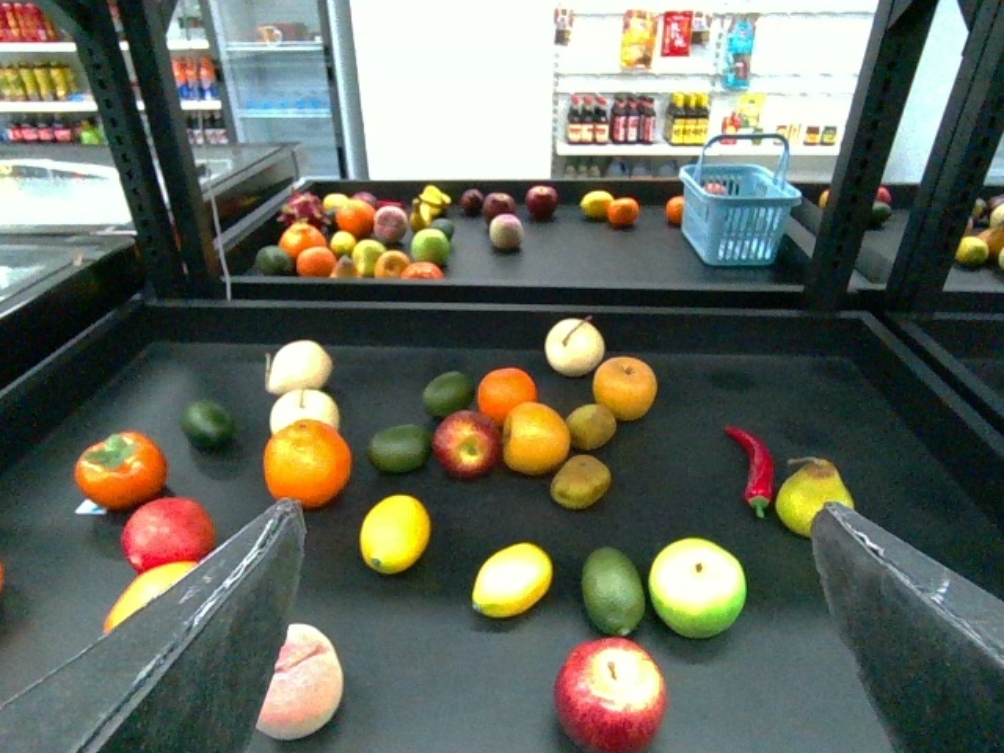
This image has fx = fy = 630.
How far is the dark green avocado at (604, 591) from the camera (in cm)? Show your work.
True size ~ 5.8 cm
Edges: (581, 591), (645, 591)
Apparent size = 645 - 581 = 64 px
Depth = focal length * true size / apparent size = 630 * 5.8 / 64 = 57.1 cm
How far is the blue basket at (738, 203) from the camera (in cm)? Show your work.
True size ~ 25.6 cm
Edges: (686, 201), (801, 198)
Apparent size = sqrt((801 - 686)**2 + (201 - 198)**2) = 115 px
Depth = focal length * true size / apparent size = 630 * 25.6 / 115 = 140.2 cm
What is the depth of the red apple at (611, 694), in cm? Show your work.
True size ~ 8.3 cm
Edges: (554, 694), (665, 694)
Apparent size = 665 - 554 = 111 px
Depth = focal length * true size / apparent size = 630 * 8.3 / 111 = 47.1 cm
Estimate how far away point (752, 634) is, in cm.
56.2
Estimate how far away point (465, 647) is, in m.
0.556
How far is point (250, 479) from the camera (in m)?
0.752
